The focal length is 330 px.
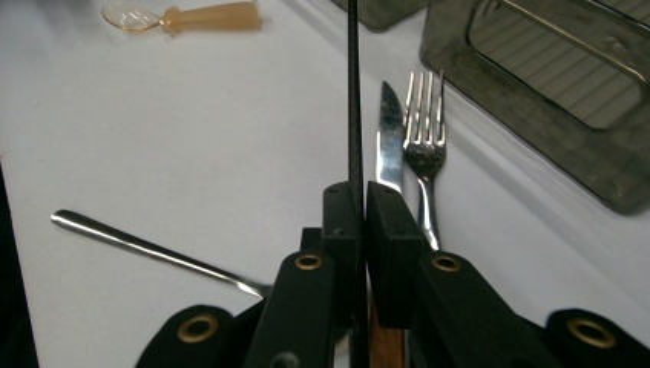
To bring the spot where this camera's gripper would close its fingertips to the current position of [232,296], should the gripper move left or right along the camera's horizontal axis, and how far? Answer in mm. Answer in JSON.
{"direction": "left", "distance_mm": 52}

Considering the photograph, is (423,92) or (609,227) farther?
(423,92)

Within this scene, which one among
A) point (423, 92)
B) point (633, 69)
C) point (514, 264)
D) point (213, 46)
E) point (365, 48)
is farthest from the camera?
point (213, 46)

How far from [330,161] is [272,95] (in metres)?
0.068

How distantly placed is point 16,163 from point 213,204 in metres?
0.145

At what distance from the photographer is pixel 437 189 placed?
0.581ft

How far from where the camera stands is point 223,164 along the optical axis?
197 mm

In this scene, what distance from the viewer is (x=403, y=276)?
0.244ft

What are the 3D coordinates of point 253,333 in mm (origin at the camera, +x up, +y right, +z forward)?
(-28, -14, 63)

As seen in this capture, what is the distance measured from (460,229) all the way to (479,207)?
16 millimetres

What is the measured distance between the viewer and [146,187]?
0.638 feet

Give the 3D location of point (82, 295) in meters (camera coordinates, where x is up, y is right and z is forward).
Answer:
(-0.055, -0.121, 0.165)

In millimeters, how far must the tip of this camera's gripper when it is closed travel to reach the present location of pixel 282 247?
67

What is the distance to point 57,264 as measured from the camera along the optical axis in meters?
0.175

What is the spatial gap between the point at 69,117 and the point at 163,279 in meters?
0.153

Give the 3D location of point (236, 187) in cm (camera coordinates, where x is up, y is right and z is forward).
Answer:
(-0.2, -5.0, 18.8)

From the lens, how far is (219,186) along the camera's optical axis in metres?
0.190

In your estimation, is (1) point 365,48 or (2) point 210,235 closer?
(2) point 210,235

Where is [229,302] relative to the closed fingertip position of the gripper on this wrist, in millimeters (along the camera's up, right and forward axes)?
(-49, -53, 43)

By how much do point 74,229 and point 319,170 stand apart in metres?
0.140

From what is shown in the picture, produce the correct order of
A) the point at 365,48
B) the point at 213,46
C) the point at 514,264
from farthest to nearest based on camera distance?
the point at 213,46
the point at 365,48
the point at 514,264

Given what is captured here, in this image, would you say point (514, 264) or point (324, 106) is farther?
point (324, 106)

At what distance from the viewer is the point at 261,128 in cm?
20.9

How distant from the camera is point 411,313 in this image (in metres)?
0.075

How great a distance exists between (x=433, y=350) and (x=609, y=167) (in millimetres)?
147

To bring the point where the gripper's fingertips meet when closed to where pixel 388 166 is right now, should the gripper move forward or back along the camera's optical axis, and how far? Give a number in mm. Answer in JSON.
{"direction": "forward", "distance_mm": 71}

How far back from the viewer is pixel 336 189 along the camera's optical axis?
0.318 ft
